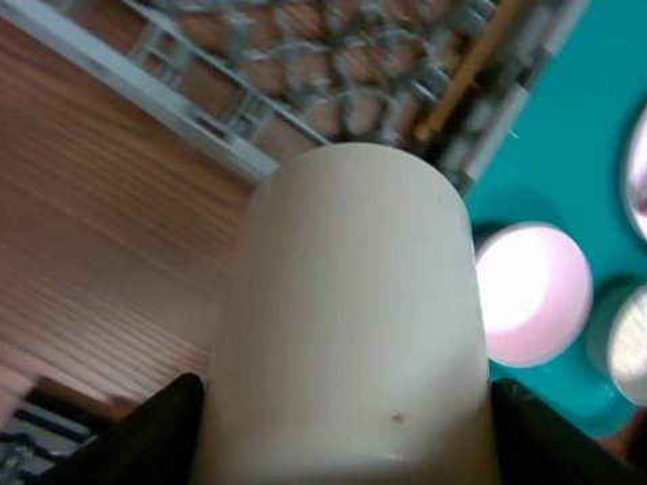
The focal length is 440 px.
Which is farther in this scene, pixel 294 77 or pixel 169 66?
pixel 294 77

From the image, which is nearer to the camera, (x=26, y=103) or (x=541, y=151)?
(x=26, y=103)

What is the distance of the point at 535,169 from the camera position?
0.39 m

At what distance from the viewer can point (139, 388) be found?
352mm

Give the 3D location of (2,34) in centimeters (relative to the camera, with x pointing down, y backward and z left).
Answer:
(-13.8, -30.1, 21.3)

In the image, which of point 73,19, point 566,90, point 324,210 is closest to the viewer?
point 324,210

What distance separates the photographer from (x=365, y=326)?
0.261 ft

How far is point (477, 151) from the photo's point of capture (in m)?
0.27

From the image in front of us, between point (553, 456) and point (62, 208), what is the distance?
0.34 meters

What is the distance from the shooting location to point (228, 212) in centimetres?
34.5

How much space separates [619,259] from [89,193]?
47.9cm

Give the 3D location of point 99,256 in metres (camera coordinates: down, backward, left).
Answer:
(0.010, -0.332, 0.165)

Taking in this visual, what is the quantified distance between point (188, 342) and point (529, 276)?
0.955 ft

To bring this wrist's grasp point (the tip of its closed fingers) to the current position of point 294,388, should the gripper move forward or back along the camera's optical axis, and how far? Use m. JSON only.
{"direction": "back", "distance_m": 0.020}

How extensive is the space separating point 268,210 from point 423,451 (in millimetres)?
63

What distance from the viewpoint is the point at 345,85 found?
33.8 cm

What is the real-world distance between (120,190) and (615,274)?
458 millimetres

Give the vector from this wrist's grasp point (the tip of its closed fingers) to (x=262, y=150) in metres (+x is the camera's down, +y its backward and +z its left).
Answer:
(-0.104, -0.240, 0.050)

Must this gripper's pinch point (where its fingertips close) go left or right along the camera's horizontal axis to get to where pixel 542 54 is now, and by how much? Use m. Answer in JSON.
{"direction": "right", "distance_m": 0.134}

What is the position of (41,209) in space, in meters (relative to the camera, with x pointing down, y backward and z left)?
(-0.023, -0.320, 0.200)

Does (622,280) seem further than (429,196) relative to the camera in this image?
Yes

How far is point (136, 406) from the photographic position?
13.91 inches

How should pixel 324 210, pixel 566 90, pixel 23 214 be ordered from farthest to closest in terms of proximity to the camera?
pixel 566 90, pixel 23 214, pixel 324 210

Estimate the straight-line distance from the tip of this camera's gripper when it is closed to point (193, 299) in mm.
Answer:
276

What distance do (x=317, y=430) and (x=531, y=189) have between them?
0.38 m

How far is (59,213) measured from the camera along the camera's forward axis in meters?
0.32

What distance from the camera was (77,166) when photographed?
0.32 m
